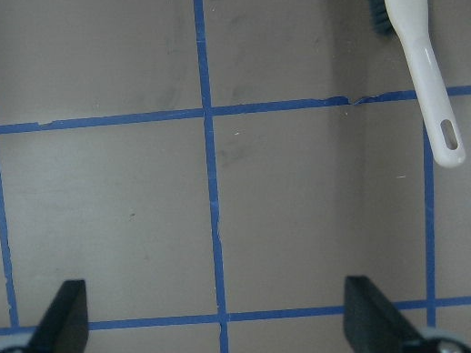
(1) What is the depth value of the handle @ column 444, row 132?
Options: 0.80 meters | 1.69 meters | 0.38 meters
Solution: 0.38 meters
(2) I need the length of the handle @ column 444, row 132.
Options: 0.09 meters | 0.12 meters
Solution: 0.12 meters
